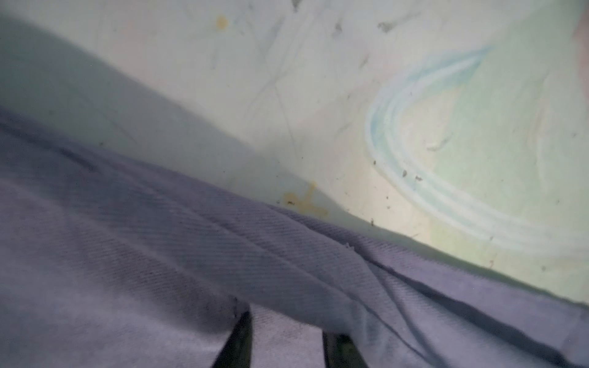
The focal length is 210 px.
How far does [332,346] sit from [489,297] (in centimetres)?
11.4

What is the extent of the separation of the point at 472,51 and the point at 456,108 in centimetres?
2.5

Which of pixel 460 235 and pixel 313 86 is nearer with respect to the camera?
pixel 313 86

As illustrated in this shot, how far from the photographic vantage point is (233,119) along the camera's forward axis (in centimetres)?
9.2

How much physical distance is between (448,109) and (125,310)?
0.567 feet

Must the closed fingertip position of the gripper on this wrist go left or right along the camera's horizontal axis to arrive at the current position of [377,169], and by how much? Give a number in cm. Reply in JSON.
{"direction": "right", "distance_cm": 4.7}

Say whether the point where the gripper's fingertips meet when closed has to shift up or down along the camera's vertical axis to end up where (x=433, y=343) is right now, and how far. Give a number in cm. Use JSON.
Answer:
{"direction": "down", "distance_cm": 2.3}

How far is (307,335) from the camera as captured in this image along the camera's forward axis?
3.83 inches

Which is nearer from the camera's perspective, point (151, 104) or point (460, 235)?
point (151, 104)

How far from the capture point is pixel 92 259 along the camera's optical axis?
0.079m

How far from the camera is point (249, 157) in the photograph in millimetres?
96

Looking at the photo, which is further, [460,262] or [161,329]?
[460,262]

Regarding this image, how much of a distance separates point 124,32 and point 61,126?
0.142 feet

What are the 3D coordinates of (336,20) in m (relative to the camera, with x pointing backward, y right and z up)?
(-0.090, 0.022, 0.073)

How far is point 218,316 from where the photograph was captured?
0.296ft

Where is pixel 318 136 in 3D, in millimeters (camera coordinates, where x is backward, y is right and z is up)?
(-99, 15, 27)

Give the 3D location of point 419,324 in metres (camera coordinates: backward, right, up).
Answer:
(-0.108, 0.069, -0.062)

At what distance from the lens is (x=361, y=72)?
9.6 cm

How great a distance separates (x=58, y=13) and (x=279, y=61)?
8.3 cm

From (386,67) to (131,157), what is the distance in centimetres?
12.2

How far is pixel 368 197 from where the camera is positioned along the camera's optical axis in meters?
0.109

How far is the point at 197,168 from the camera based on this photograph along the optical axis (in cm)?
9.4

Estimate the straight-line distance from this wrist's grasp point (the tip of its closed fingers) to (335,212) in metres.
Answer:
0.052

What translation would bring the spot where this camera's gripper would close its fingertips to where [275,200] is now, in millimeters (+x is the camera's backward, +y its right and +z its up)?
(-8, -5, 49)

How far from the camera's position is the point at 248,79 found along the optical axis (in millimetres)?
90
